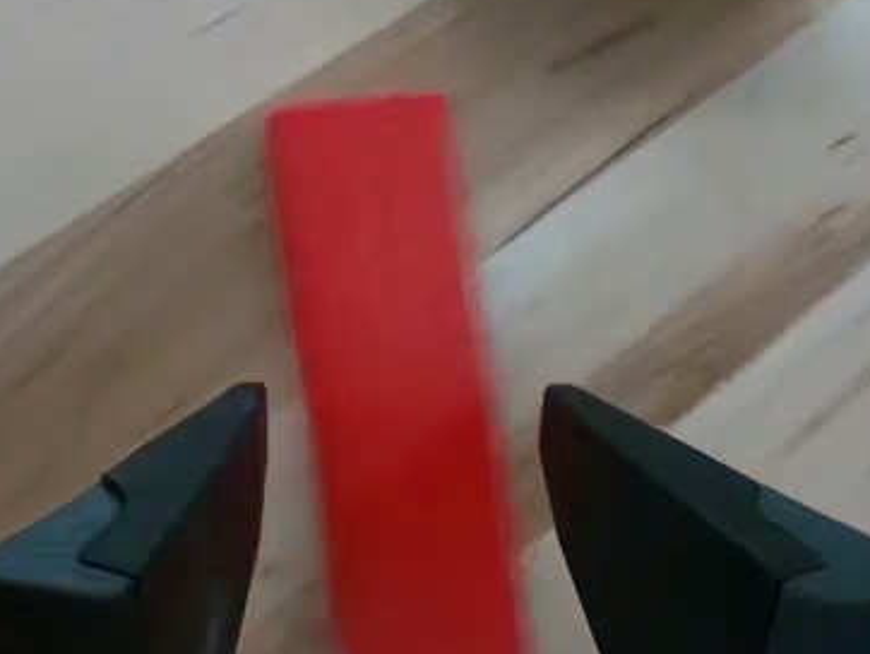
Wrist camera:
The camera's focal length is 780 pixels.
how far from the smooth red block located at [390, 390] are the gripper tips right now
0.8 cm
